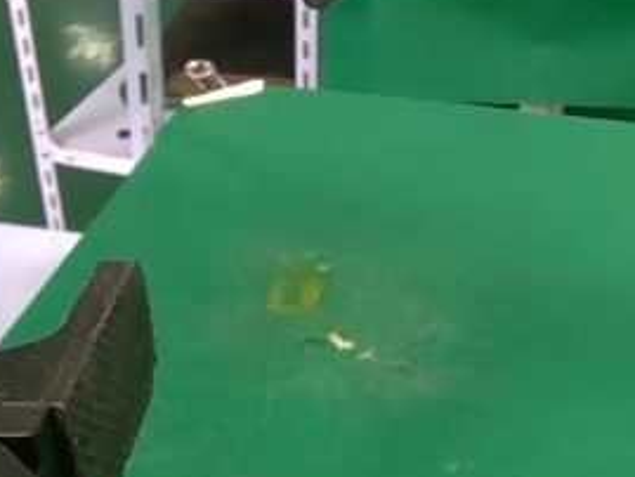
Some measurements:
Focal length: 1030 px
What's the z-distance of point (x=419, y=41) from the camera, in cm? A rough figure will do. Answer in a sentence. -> Seen from the camera, point (x=419, y=41) lies at a depth of 170 centimetres.
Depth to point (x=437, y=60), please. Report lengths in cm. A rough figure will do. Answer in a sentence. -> Looking through the camera, point (x=437, y=60) is about 171 centimetres away.
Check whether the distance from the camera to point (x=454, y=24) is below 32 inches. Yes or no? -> No
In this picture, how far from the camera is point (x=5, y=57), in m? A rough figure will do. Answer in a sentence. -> The z-distance from the camera to point (x=5, y=57) is 2.83 metres.
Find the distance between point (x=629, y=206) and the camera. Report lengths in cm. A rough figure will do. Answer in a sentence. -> The camera is separated from point (x=629, y=206) by 74 centimetres.
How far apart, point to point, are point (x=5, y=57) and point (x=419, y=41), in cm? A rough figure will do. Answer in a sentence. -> The distance of point (x=5, y=57) from point (x=419, y=41) is about 152 centimetres.
